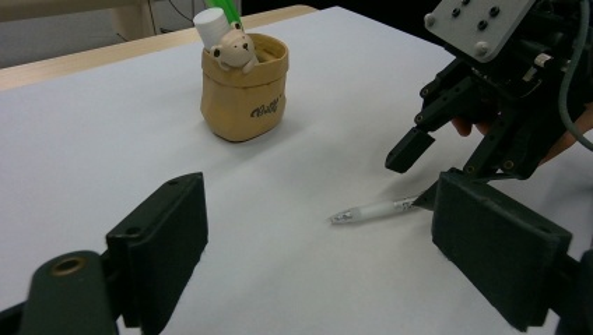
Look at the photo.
Locate a pen with one point. (x=371, y=210)
Where in the image can you see a tan fabric pot? (x=244, y=91)
